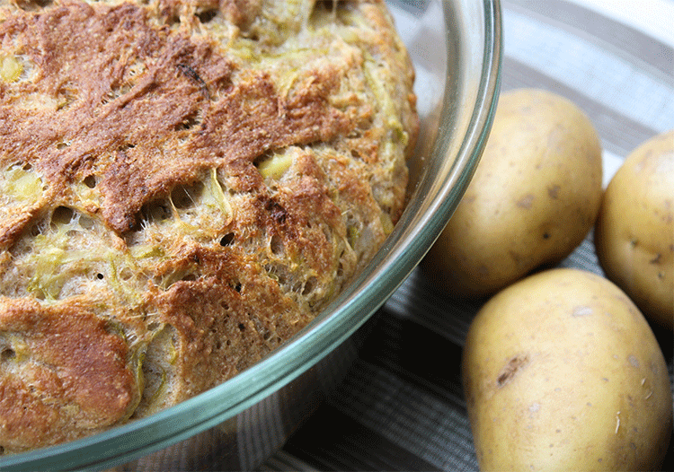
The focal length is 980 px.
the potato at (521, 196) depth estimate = 34 centimetres.
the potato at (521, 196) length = 8 centimetres.
